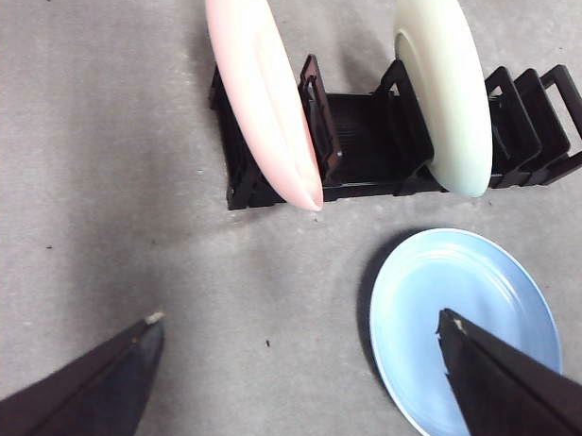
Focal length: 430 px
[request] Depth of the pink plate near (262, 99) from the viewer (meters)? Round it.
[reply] Somewhere near 0.25m.
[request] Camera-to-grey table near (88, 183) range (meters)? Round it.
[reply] I'd estimate 0.35m.
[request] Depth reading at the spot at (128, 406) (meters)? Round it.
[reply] Looks like 0.10m.
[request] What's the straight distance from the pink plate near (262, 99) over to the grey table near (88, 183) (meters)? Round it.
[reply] 0.18m or so.
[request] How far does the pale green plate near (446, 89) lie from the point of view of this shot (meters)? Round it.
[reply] It's roughly 0.31m from the lens.
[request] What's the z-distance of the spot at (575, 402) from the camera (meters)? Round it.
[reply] It's roughly 0.07m from the lens.
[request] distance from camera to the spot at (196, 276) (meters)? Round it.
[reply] 0.35m from the camera.
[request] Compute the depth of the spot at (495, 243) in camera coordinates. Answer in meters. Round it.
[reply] It's roughly 0.46m from the lens.
